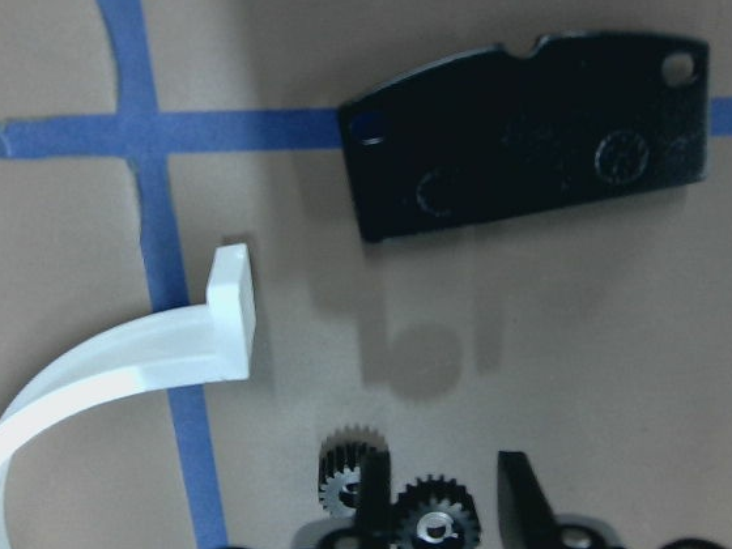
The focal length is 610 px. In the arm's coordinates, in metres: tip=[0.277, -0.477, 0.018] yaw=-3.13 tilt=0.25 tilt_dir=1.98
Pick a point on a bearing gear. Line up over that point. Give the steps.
Bearing gear: pixel (339, 471)
Going straight down, the gripper lands at: (443, 489)
Error right in the image ≈ -0.027 m
Error up in the image ≈ -0.006 m (measured parallel to the ground, though from here the point appears above the landing spot)
Image right, in the arm's axes = (cos(yaw), sin(yaw)) = (cos(-3.13), sin(-3.13)) = (-1.000, -0.012)
Image up, in the arm's axes = (-sin(yaw), cos(yaw)) = (0.012, -1.000)
Move = error right × image right + error up × image up = -0.027 × (-1.000, -0.012) + (-0.006) × (0.012, -1.000) = (0.027, 0.006) m
Goal = tip + move = (0.277, -0.477) + (0.027, 0.006) = (0.304, -0.471) m
Distance to move = √(0.027² + 0.006²) = 0.028 m
Lined up to begin with (within 0.02 m)? 0.028 ≥ 0.02, so no
